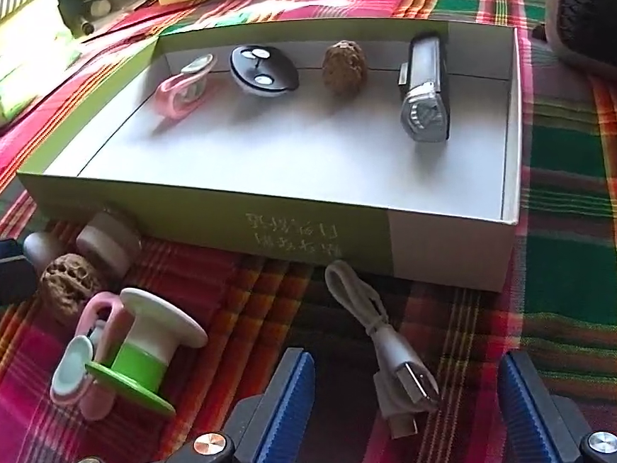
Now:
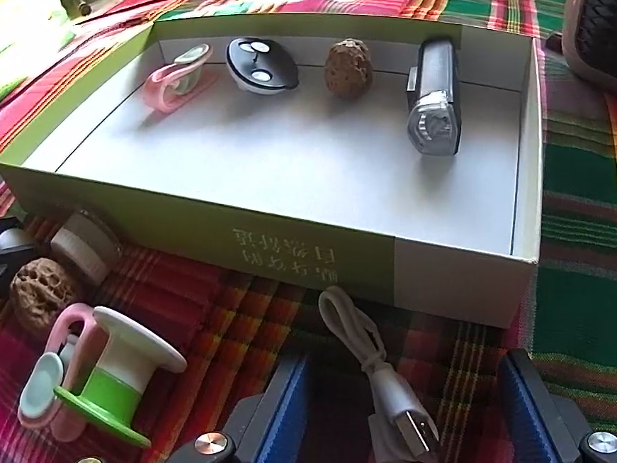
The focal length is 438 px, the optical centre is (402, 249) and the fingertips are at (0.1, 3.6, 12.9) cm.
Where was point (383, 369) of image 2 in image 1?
[385, 329]
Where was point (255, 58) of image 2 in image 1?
[257, 64]
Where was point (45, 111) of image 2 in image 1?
[60, 125]
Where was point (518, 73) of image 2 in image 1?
[505, 63]
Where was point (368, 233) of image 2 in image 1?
[364, 207]
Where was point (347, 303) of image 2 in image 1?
[350, 274]
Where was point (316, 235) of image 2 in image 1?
[319, 213]
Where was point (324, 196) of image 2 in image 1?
[327, 181]
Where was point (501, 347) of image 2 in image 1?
[495, 310]
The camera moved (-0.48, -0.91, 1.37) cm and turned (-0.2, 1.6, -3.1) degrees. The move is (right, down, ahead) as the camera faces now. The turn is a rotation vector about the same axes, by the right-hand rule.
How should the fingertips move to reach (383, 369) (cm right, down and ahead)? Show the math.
In image 1: (385, 329)
Lens distortion: small
Corrected for the turn = (385, 329) rotated by (0.2, -1.6, 3.1) degrees = (368, 326)
Shift in y = 326 - 369 = -43 px
Pixels from centre = 326 - 249 = 77 px
Depth = (focal length · move down - pixels from centre · move ahead) / shift = (438 · (-0.91) - 77 · 1.37) / (-43) = (-398.58 - 105.49) / (-43) = -504.07 / (-43) = 11.7 cm
Right of the camera = (x - centre x) · depth / focal length = (383 - 402) · 11.7 / 438 = -0.5 cm
Down from the camera = (y - centre y) · depth / focal length = (369 - 249) · 11.7 / 438 = 3.2 cm
From the fingertips = (right, down, depth) - fingertips = (-0.5, 3.2, 11.7) - (0.1, 3.6, 12.9) = (-0.6, -0.4, -1.2) cm
Between the fingers? yes
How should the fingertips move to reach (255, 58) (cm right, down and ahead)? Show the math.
In image 1: (257, 64)
Lens distortion: too large to triangulate
Depth ≈ 20.5 cm
Right of the camera ≈ -7.7 cm
Down from the camera ≈ -10.0 cm
From the fingertips = (right, down, depth) - fingertips = (-7.7, -10.0, 20.5) - (0.1, 3.6, 12.9) = (-7.8, -13.6, 7.6) cm
Between the fingers? no
